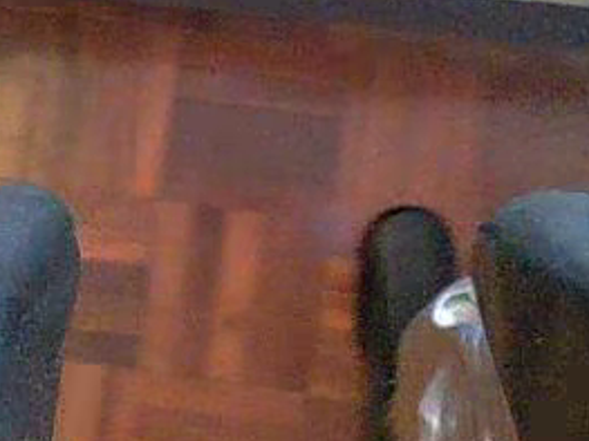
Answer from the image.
Estimate how far from the lens the parquet floor near (x=162, y=186) is. (in inches) Answer in a sentence. Along the camera's viewing axis, the parquet floor near (x=162, y=186) is 26.3 inches out.
Estimate how far from the lens point (x=169, y=374) is. (in inches) Answer in a sentence. Along the camera's viewing axis, point (x=169, y=374) is 26.4 inches out.
Estimate how far from the lens point (x=352, y=370) is. (in inches) Answer in a sentence. Along the camera's viewing axis, point (x=352, y=370) is 27.0 inches out.
Estimate how far from the lens point (x=1, y=5) is. (in inches) Answer in a sentence. Along the camera's viewing axis, point (x=1, y=5) is 25.5 inches out.
Estimate how far from the lens point (x=175, y=10) is. (in inches) Answer in a sentence. Along the camera's viewing axis, point (x=175, y=10) is 26.0 inches out.
Estimate how far from the lens point (x=536, y=274) is. (in inches) Answer in a sentence. Along the camera's viewing axis, point (x=536, y=274) is 3.7 inches out.
